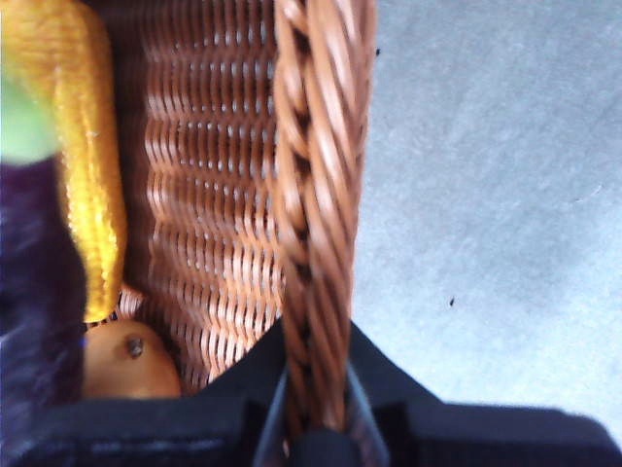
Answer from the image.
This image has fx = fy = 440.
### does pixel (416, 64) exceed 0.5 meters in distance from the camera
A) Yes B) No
B

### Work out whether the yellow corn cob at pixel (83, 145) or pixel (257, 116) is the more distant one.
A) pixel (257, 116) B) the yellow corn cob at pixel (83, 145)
B

